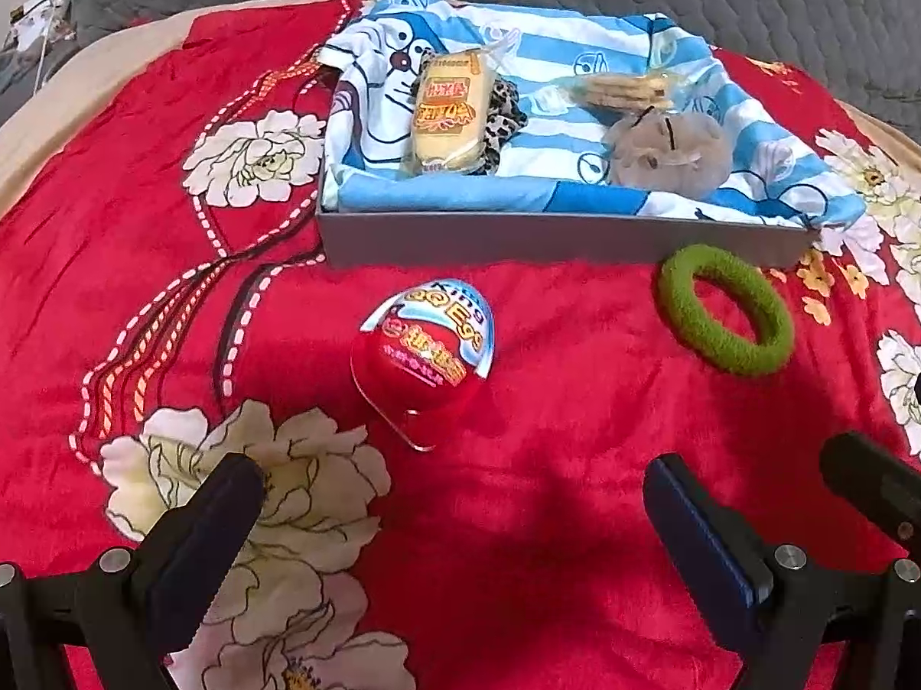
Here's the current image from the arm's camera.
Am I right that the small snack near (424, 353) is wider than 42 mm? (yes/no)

Yes.

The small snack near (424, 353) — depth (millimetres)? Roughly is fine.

174 mm.

